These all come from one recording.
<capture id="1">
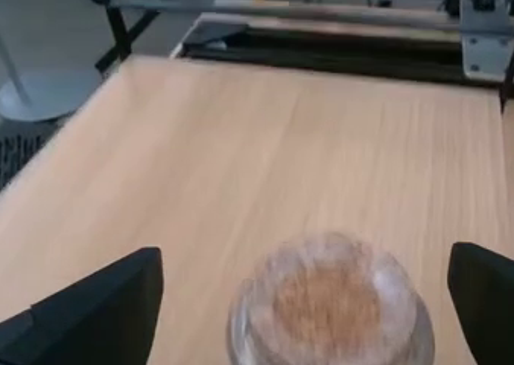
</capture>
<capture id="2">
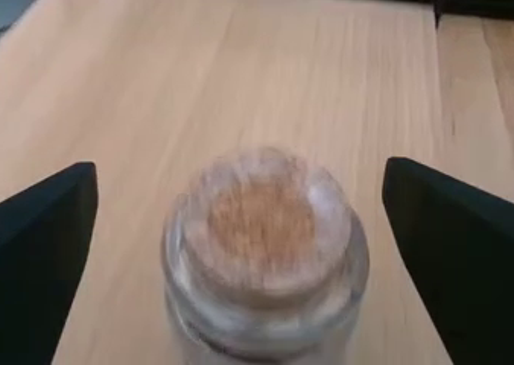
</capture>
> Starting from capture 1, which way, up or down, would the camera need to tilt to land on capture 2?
Down.
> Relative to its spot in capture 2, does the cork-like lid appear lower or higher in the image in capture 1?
Lower.
